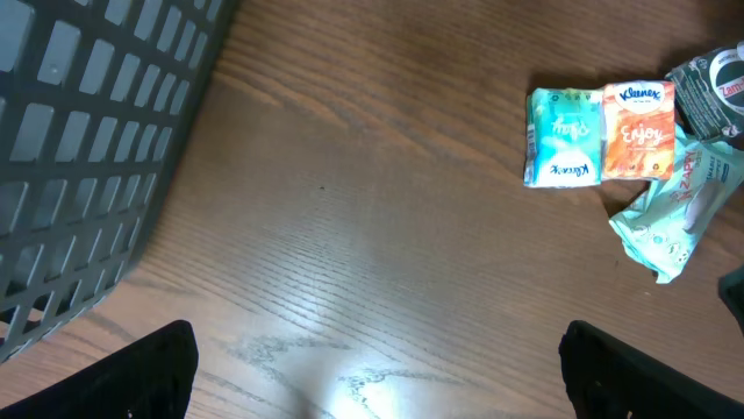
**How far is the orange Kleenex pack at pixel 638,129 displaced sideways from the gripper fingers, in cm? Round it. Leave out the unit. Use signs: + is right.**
+20

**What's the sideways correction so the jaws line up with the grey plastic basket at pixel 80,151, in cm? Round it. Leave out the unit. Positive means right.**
-15

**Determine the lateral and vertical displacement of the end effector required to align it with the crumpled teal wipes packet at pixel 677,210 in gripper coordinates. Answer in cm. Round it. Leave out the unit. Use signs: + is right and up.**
(+23, -5)

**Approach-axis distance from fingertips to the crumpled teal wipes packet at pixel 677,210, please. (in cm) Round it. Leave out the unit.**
18

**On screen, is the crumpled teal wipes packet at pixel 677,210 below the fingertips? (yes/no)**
No.

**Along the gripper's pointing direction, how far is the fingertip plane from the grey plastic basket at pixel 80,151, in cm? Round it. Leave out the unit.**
11

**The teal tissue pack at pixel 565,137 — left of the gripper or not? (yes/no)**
No.

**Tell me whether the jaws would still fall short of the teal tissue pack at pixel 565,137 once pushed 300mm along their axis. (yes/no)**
No.

